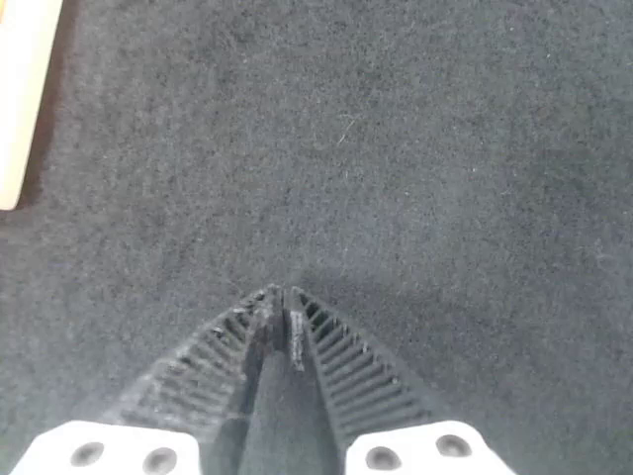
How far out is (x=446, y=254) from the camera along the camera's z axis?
0.146 metres

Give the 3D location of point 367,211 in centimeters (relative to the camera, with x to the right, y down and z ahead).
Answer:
(1.8, -0.6, 14.4)

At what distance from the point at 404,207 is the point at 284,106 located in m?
0.050

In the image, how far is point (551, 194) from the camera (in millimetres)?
150

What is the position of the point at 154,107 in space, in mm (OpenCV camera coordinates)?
(-48, -38, 140)

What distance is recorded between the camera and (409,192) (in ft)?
0.477

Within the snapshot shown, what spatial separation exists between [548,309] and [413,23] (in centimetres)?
10.4

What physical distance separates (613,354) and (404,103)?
109mm

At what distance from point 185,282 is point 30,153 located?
6.0 centimetres

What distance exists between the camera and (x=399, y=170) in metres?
0.145

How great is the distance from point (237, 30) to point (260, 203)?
0.055 metres

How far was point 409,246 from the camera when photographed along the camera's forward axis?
0.475 ft

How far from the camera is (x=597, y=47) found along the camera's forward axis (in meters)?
0.154

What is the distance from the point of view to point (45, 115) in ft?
0.446

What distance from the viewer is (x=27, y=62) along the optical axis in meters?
0.127

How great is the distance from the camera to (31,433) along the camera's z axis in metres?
0.131

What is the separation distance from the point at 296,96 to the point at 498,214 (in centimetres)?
7.6

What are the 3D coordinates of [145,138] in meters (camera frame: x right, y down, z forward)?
(-0.051, -0.028, 0.139)
